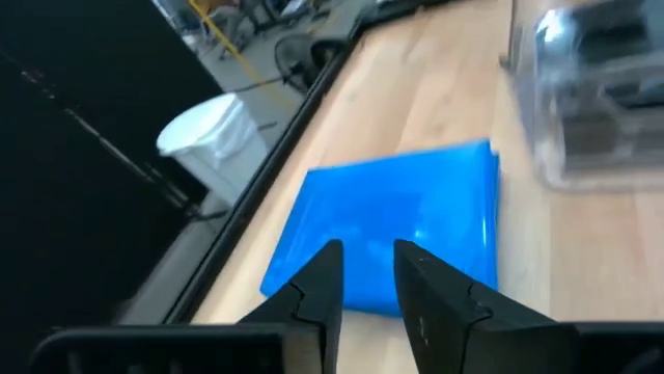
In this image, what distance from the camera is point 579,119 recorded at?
0.282 meters

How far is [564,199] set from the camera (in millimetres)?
245

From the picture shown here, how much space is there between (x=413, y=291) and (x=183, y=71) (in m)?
2.465

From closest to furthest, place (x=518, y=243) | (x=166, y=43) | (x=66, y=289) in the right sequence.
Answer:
(x=518, y=243) < (x=66, y=289) < (x=166, y=43)

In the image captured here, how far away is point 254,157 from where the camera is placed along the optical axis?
166.0 cm

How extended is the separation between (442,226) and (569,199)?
0.319 ft

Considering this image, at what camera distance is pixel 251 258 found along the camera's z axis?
367 millimetres

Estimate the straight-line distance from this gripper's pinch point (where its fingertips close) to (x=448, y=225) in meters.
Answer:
0.144

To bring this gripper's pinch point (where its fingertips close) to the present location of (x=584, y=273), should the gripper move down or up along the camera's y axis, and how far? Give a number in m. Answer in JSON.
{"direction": "down", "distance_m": 0.033}

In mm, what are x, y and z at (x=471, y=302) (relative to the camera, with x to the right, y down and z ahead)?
(26, 22, 65)

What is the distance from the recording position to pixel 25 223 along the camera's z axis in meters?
1.346

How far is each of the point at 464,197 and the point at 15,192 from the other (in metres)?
1.767

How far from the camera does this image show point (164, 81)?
6.731ft

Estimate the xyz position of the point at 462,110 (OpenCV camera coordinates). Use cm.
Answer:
(13.8, -8.6, 36.2)

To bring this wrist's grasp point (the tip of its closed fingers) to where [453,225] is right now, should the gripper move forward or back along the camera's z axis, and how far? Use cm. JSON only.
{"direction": "forward", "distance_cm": 12.4}

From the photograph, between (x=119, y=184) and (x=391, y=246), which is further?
(x=119, y=184)

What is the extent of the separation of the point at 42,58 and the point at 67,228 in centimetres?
78.5

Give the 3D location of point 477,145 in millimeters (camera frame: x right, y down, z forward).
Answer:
(114, -36, 267)

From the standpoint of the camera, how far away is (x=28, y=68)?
1466 mm

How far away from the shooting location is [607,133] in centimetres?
26.2

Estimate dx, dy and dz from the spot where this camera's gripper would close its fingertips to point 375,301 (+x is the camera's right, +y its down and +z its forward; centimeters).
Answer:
(1.8, 5.8, 12.4)

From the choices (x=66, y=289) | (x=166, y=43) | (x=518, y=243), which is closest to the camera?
(x=518, y=243)

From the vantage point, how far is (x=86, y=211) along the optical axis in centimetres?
154.2

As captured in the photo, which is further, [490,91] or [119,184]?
[119,184]

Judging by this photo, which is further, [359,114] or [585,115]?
[359,114]

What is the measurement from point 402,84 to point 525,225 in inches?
10.73

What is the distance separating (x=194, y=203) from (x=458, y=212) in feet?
6.677
